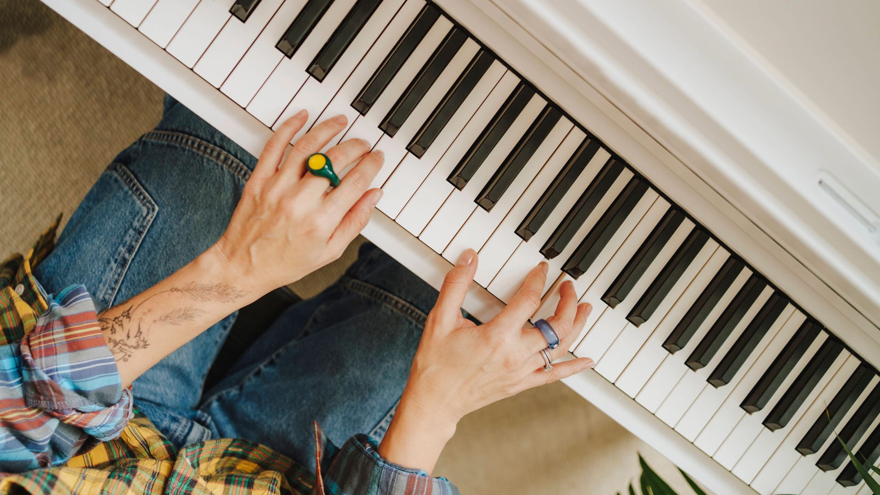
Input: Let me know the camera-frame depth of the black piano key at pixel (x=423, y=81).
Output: The z-distance from the camera to the black piano key at pixel (x=423, y=81) is 17.7 inches.
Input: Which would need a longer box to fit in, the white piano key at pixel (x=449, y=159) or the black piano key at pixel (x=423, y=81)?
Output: In reality, between the white piano key at pixel (x=449, y=159) and the black piano key at pixel (x=423, y=81), the bigger object is the white piano key.
